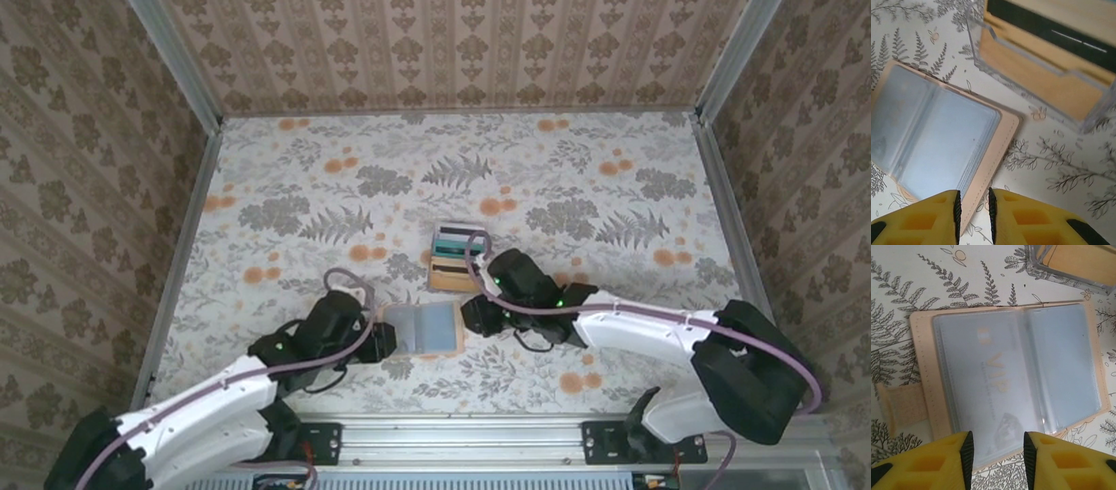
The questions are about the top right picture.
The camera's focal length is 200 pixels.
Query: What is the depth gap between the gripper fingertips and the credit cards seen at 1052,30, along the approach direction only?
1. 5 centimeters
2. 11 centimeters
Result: 1.
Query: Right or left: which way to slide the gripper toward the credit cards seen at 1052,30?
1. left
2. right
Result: 2.
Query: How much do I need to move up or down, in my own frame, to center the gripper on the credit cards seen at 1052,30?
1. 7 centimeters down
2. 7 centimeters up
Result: 2.
